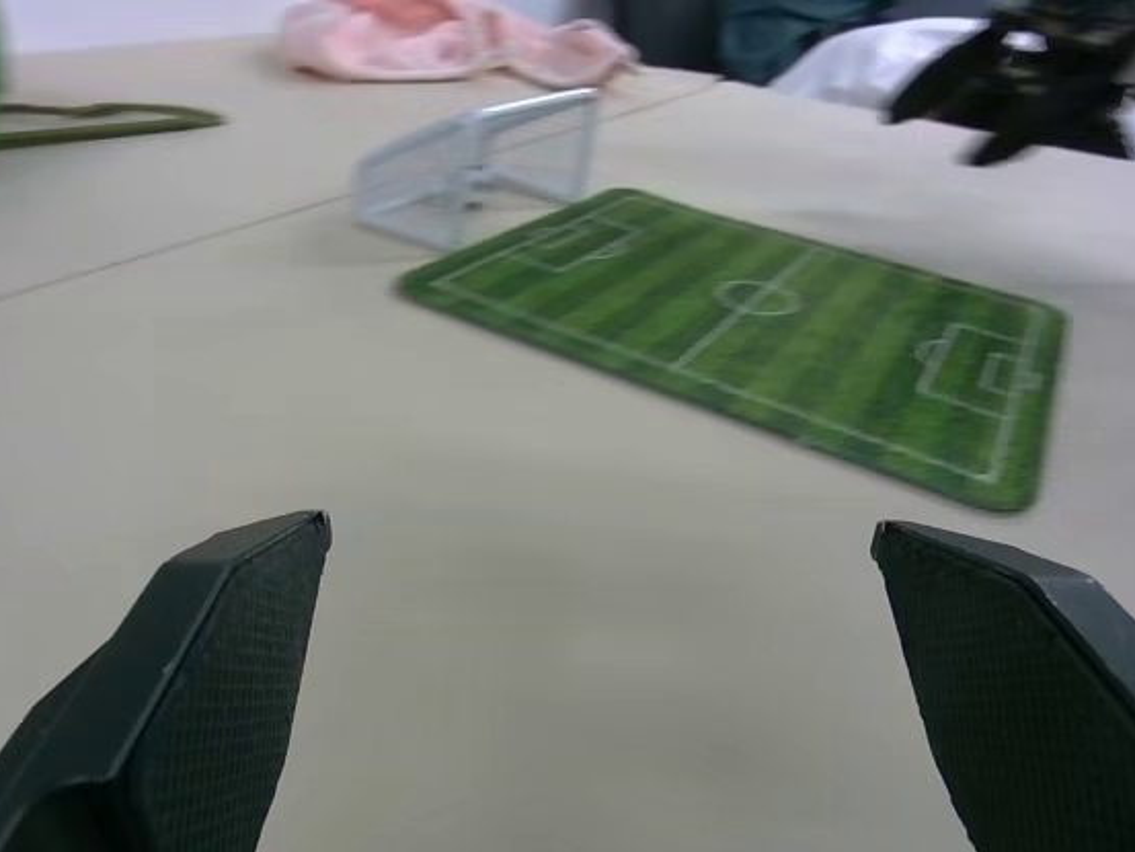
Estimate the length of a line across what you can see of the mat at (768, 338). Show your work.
Real size ≈ 22.7 cm
Opposite edges: (459, 252), (1050, 417)
Apparent size = sqrt((1050 - 459)^2 + (417 - 252)^2) = 614 px
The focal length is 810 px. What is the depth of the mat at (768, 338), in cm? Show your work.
Depth = focal length * real size / apparent size = 810 * 22.7 / 614 = 29.9 cm
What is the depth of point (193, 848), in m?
0.06
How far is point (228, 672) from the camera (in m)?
0.07
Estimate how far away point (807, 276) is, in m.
0.36
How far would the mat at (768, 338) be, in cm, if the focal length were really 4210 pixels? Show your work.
Depth = focal length * real size / apparent size = 4210 * 22.7 / 614 = 155.6 cm
